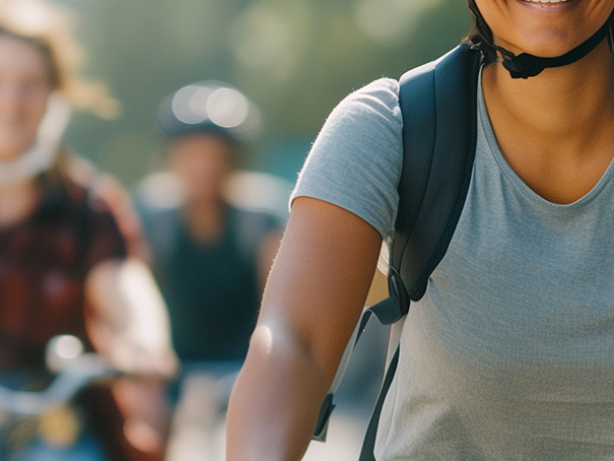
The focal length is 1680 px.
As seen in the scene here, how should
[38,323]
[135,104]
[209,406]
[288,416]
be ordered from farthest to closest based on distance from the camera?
1. [135,104]
2. [209,406]
3. [38,323]
4. [288,416]

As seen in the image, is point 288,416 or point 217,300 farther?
point 217,300

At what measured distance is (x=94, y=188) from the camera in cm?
513

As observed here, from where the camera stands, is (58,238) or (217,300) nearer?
(58,238)

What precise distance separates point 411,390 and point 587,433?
291 millimetres

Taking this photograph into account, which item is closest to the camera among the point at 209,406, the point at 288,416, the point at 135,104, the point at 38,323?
the point at 288,416

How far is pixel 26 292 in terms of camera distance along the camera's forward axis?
16.1 feet

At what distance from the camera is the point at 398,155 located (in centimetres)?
266

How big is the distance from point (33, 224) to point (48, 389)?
0.54 meters

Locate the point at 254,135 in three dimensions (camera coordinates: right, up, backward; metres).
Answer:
(-0.25, 0.46, -8.05)

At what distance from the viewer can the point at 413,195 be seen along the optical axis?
2.66 m

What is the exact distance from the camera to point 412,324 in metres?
2.74

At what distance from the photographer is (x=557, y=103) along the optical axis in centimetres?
273

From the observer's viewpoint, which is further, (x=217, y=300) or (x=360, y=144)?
(x=217, y=300)

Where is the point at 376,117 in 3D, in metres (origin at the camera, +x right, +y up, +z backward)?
(0.11, 0.18, -2.67)

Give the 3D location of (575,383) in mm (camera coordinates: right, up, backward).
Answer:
(414, -235, -2592)

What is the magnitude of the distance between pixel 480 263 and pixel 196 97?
5538 mm

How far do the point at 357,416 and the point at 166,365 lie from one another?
13350 millimetres

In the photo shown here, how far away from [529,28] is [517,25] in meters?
0.02

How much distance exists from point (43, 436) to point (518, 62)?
2.38 m

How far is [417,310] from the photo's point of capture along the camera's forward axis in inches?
107

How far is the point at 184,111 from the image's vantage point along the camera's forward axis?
7.85 metres

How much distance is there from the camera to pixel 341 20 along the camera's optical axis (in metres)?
29.6
